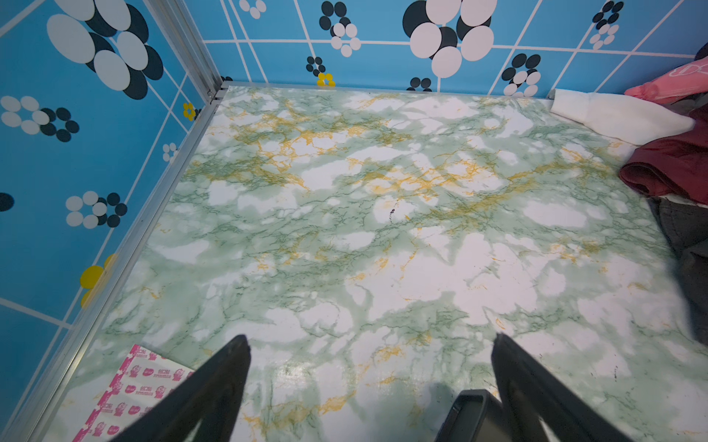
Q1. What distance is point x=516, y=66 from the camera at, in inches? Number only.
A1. 18.4

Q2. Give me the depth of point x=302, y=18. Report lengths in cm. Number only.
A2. 42.4

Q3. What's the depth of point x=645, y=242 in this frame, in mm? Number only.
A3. 329

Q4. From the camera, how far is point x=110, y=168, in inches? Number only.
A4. 13.5

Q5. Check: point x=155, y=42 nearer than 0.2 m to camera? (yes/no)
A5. no

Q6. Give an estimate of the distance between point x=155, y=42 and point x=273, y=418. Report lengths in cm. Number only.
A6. 53.0

